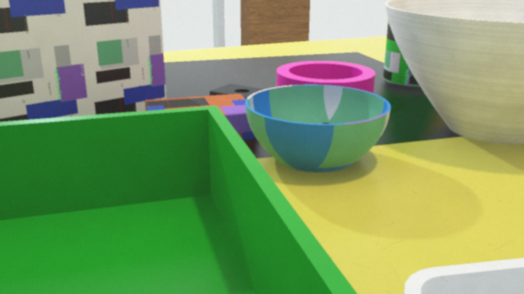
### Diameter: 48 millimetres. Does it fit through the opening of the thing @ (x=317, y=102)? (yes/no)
Yes.

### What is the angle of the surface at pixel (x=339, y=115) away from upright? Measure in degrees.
28

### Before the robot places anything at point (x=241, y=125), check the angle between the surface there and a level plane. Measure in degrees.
90

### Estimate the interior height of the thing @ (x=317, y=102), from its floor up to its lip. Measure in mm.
38

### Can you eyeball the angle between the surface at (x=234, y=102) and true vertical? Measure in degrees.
90

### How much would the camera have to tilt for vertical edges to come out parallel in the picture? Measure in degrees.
21

